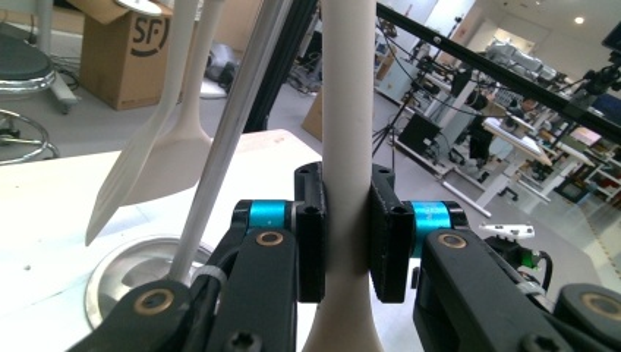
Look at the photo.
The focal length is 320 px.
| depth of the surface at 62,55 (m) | 1.83 |
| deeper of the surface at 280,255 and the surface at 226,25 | surface at 226,25 |
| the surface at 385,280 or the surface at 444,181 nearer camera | surface at 385,280 |
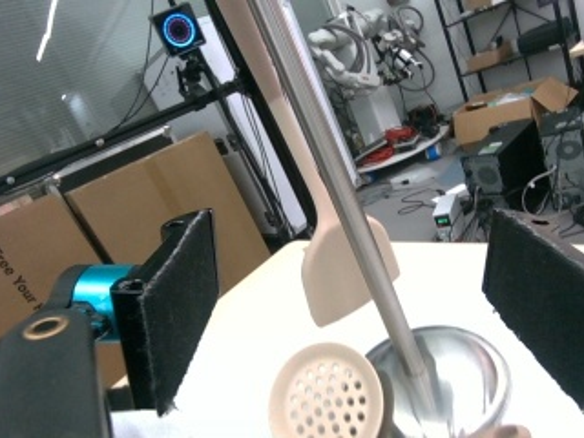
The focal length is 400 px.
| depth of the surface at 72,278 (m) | 0.08 |
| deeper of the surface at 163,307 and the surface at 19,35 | surface at 19,35 |
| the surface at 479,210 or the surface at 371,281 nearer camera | surface at 371,281 |
